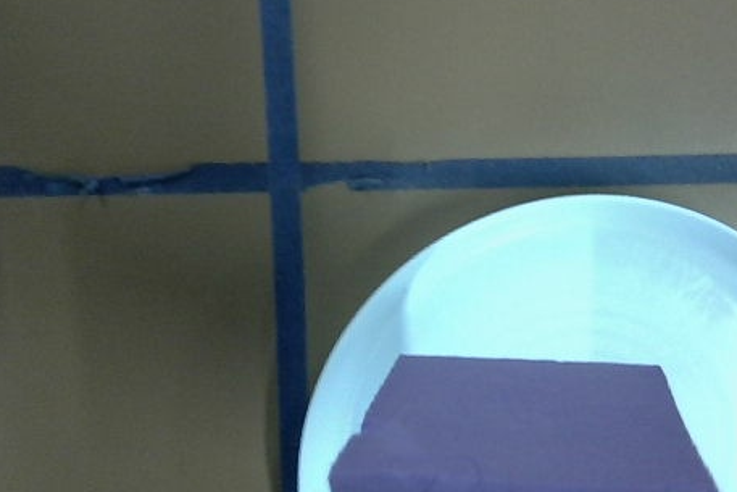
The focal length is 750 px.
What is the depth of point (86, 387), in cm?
25.1
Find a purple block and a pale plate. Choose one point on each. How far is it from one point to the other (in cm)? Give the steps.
Purple block: at (495, 483), depth ≈ 12.0 cm
Pale plate: at (610, 278), depth ≈ 25.2 cm
Gap in the image plane ≈ 5.0 cm
Depth gap = 25.2 - 12.0 = 13.2 cm
Straight-line distance = √(gap in the image plane² + depth gap²) = √(5.0² + 13.2²) = 14.1 cm
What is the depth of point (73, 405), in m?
0.25
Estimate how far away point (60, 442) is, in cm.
25.2
